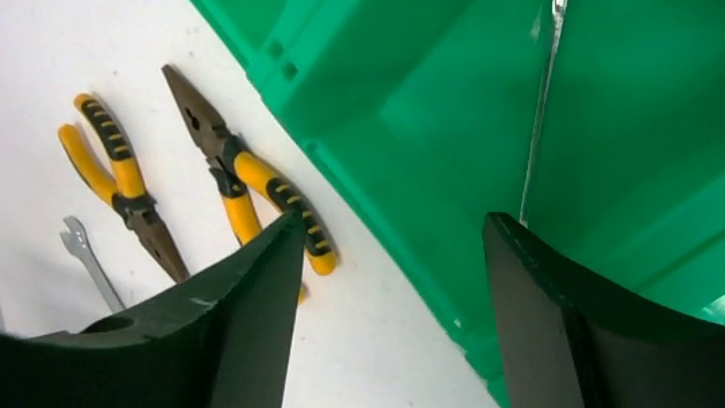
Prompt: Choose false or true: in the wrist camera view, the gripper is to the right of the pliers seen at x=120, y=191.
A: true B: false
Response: A

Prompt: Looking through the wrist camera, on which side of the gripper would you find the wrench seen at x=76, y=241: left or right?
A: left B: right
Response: A

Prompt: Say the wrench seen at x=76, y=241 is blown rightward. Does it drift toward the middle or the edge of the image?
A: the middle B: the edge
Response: A

